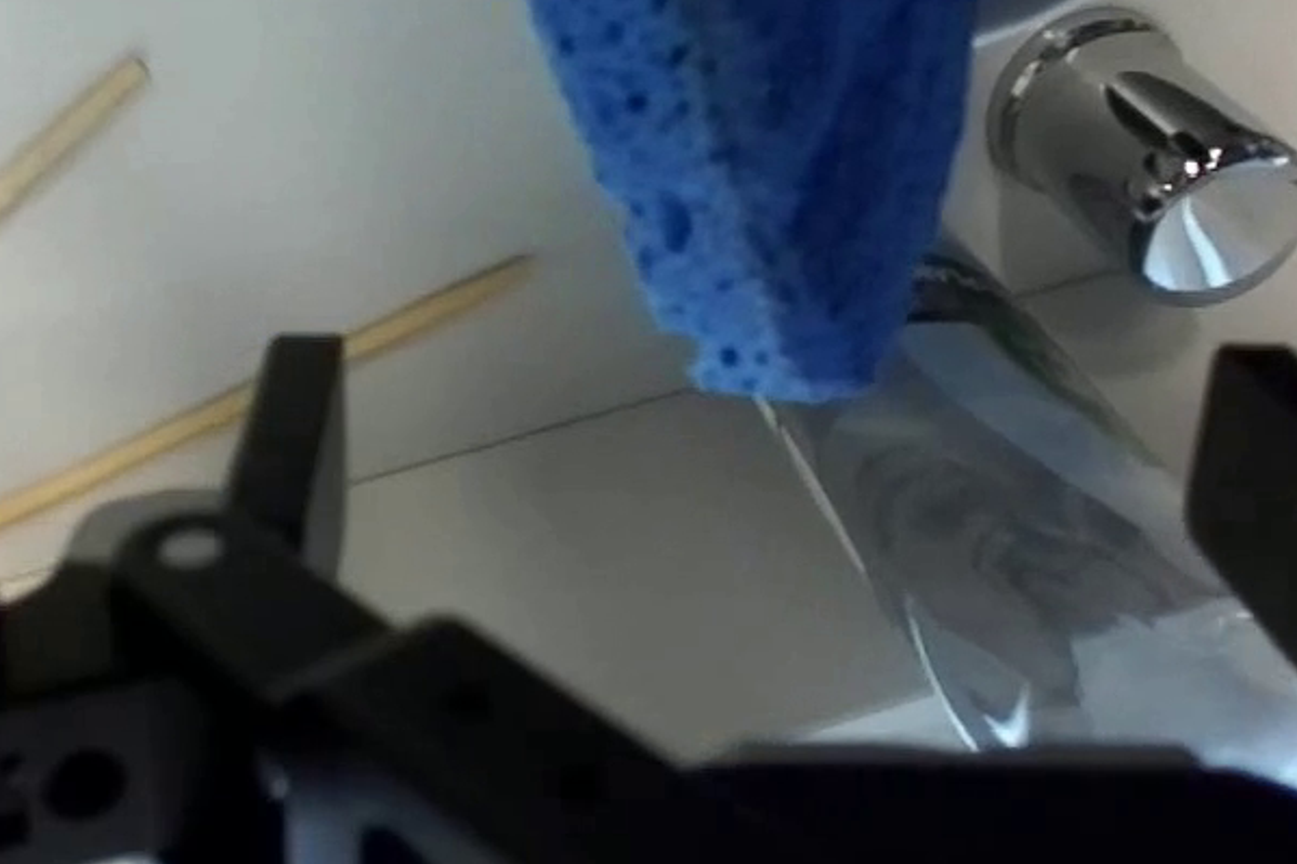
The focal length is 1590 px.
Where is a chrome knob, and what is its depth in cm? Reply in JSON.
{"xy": [1150, 152], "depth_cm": 32.6}
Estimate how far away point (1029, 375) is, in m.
0.281
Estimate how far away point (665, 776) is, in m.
0.085
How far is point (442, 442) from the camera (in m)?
0.382
